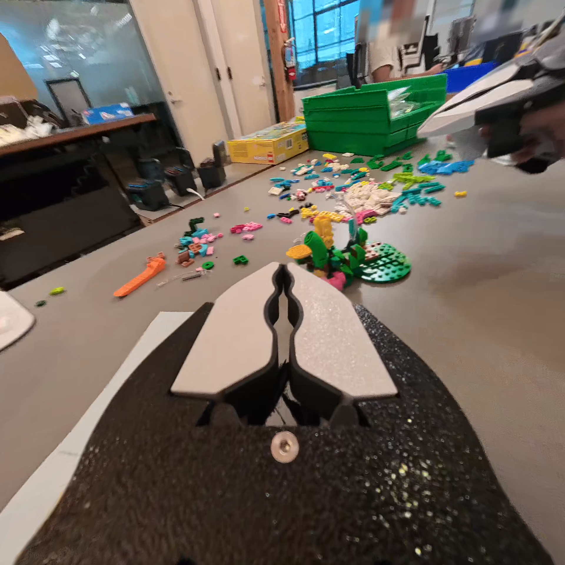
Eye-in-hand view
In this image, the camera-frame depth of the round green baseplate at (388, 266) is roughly 25 cm.
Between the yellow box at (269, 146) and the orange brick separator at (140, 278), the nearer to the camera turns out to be the orange brick separator.
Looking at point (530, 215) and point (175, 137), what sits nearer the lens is point (530, 215).
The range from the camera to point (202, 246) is 34 cm.
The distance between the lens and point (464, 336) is 18 cm.
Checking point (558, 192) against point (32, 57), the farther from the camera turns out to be point (32, 57).
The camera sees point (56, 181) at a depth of 128 cm.
